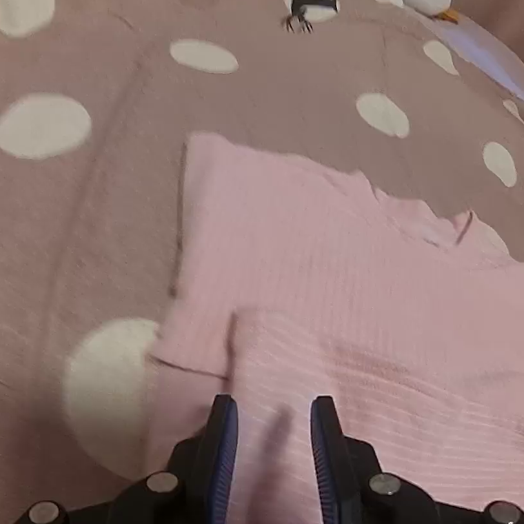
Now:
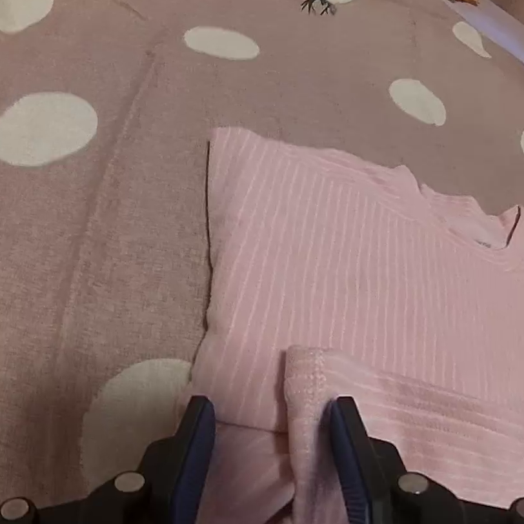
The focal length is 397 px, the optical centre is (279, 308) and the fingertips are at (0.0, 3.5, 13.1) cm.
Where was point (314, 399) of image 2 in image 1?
[256, 347]
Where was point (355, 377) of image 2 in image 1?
[296, 337]
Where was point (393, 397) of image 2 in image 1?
[330, 357]
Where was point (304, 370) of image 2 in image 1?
[249, 325]
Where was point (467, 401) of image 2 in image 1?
[396, 364]
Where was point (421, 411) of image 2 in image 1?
[354, 370]
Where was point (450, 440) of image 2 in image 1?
[379, 397]
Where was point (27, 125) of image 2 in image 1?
[29, 122]
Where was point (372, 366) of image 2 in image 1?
[313, 330]
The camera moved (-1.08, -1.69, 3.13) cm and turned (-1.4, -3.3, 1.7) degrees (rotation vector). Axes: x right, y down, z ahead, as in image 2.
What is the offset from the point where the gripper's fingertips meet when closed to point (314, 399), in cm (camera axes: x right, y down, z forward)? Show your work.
Same point in image 1: (256, 347)
Lens distortion: small
Corrected for the turn = (256, 347) rotated by (1.4, 3.3, -1.7) degrees = (280, 337)
Shift in y = 337 - 399 = -62 px
Pixels from centre = 337 - 308 = 29 px
Depth = (focal length * move down - pixels from centre * move ahead) / shift = (397 * (-1.69) - 29 * 3.13) / (-62) = (-670.93 - 90.77) / (-62) = -761.7 / (-62) = 12.3 cm
Right of the camera = (x - centre x) * depth / focal length = (314 - 279) * 12.3 / 397 = 1.1 cm
Down from the camera = (y - centre y) * depth / focal length = (399 - 308) * 12.3 / 397 = 2.8 cm
Offset = (right, down, depth) - fingertips = (1.1, 2.8, 12.3) - (0.0, 3.5, 13.1) = (1.1, -0.7, -0.8) cm
Would the fingertips close on that exact spot? yes
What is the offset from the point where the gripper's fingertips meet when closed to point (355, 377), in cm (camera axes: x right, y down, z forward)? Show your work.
Same point in image 1: (296, 337)
Lens distortion: small
Corrected for the turn = (296, 337) rotated by (1.4, 3.3, -1.7) degrees = (320, 327)
Shift in y = 327 - 377 = -50 px
Pixels from centre = 327 - 308 = 19 px
Depth = (focal length * move down - pixels from centre * move ahead) / shift = (397 * (-1.69) - 19 * 3.13) / (-50) = (-670.93 - 59.47) / (-50) = -730.4 / (-50) = 14.6 cm
Right of the camera = (x - centre x) * depth / focal length = (355 - 279) * 14.6 / 397 = 2.8 cm
Down from the camera = (y - centre y) * depth / focal length = (377 - 308) * 14.6 / 397 = 2.5 cm
Offset = (right, down, depth) - fingertips = (2.8, 2.5, 14.6) - (0.0, 3.5, 13.1) = (2.8, -1.0, 1.5) cm
Would the fingertips close on that exact spot? no
